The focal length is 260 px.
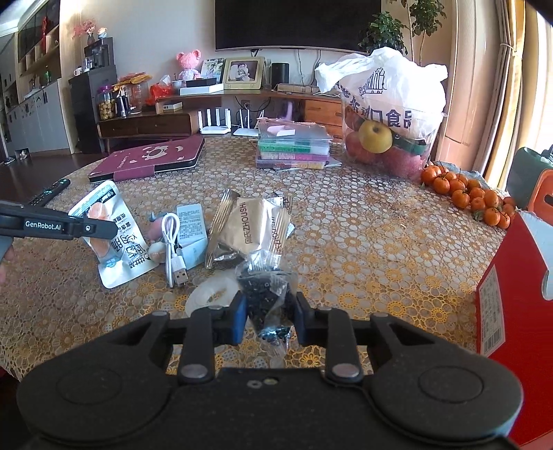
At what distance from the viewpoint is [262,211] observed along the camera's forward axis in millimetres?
251

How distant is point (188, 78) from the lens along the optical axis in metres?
1.728

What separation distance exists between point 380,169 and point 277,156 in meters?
0.209

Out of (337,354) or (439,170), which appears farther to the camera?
(439,170)

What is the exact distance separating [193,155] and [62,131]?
10.482 feet

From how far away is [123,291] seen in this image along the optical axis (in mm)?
232

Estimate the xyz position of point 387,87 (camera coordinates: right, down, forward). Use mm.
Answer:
(191, -245, 340)

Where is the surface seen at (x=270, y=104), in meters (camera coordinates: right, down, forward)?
(-0.004, -0.946, 1.681)

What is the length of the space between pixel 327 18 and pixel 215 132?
3.871 feet

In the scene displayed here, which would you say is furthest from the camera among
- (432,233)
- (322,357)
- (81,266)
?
(432,233)

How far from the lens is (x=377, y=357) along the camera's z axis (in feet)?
0.237

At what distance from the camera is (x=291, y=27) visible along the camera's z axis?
4.456 ft

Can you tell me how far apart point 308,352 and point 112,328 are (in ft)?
0.581

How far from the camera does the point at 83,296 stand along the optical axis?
22.1cm

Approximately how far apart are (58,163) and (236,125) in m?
2.293

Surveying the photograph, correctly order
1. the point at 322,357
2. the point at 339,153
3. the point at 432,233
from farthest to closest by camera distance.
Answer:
the point at 339,153 > the point at 432,233 > the point at 322,357

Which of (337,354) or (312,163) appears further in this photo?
(312,163)

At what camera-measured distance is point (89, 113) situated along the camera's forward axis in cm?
191.3

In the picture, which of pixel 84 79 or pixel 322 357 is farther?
pixel 84 79

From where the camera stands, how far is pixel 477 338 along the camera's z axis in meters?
0.177

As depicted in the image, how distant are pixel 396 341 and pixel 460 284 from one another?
25.0 cm

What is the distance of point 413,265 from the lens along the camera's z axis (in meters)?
0.266

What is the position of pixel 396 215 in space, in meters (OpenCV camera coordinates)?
(0.186, -0.032, 0.351)
